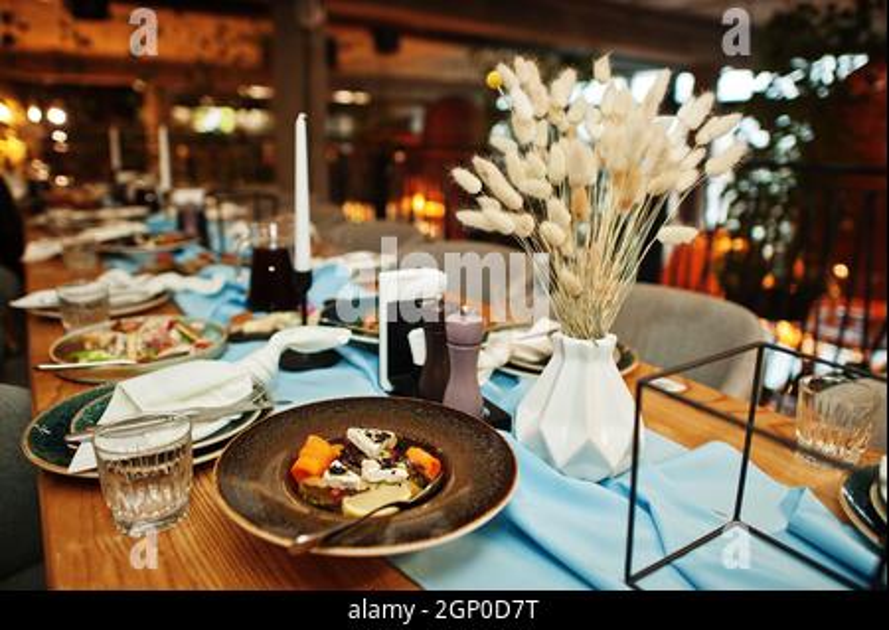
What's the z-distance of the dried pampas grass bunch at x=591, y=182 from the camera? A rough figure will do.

82 centimetres

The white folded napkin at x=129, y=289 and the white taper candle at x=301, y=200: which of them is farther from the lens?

the white folded napkin

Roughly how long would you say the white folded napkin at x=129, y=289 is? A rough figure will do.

38 centimetres

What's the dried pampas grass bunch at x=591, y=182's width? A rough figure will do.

23 centimetres

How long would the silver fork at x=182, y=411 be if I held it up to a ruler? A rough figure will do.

21 centimetres

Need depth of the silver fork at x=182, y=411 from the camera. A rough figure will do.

91 centimetres

